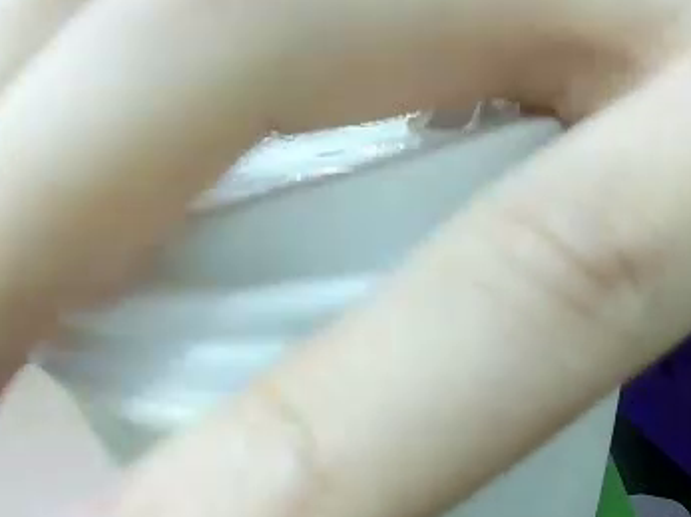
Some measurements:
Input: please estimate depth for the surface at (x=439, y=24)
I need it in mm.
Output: 69 millimeters
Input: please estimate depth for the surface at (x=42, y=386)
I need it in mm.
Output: 444 millimeters
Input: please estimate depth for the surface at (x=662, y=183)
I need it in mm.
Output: 60 millimeters
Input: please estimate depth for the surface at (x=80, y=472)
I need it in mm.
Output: 355 millimeters
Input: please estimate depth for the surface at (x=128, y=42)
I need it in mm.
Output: 67 millimeters
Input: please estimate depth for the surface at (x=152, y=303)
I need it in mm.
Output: 75 millimeters
